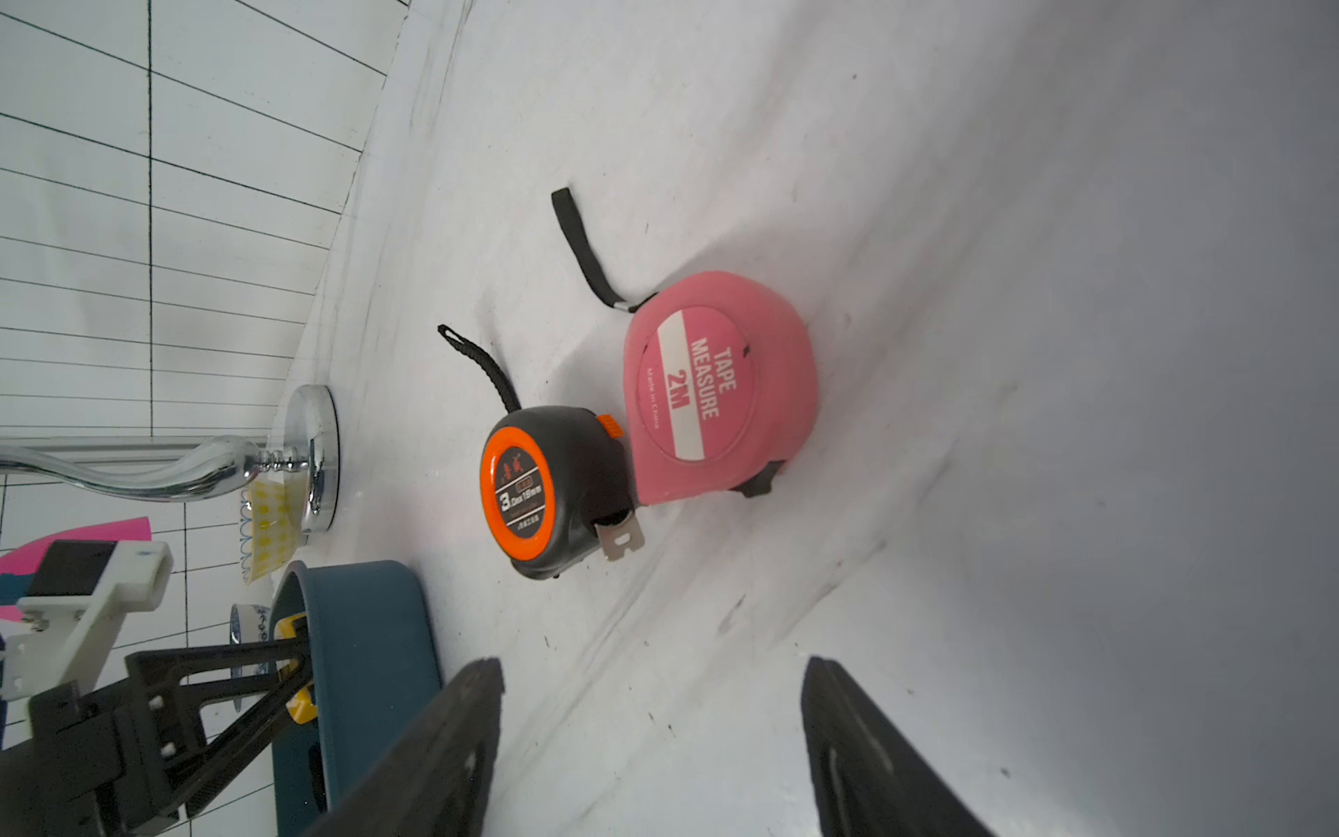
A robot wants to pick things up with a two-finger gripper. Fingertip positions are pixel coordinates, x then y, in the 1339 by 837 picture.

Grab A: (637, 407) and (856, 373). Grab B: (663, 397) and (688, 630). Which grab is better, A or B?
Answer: A

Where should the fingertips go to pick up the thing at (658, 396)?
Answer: [[708, 269], [739, 515]]

